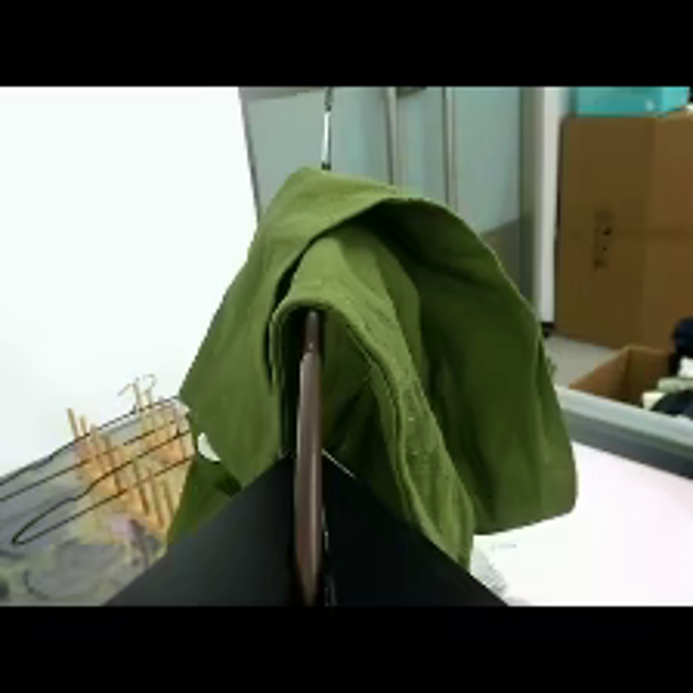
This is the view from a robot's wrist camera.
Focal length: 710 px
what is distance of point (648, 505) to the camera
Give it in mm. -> About 800 mm.
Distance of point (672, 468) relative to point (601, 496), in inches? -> About 3.7 in.
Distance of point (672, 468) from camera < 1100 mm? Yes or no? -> Yes.
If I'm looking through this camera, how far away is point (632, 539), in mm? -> About 754 mm.
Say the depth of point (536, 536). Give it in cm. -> About 77.9 cm.
